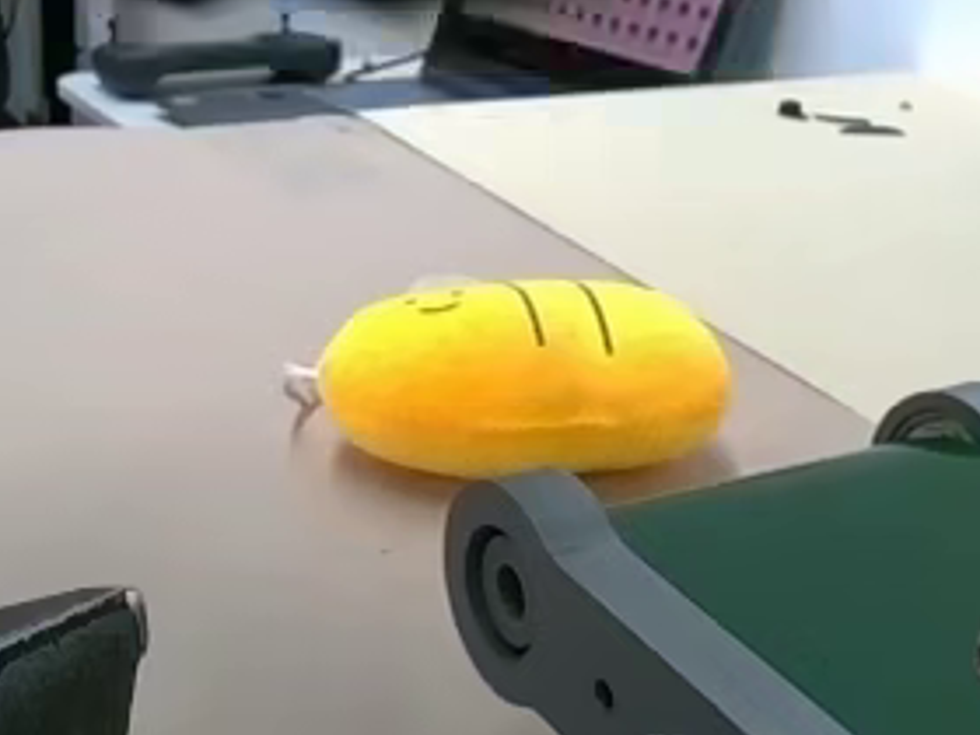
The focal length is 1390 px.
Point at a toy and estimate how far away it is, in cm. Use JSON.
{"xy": [474, 379], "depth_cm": 34.1}
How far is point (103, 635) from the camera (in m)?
0.093
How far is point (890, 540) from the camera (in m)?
0.240
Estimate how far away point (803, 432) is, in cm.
42.5
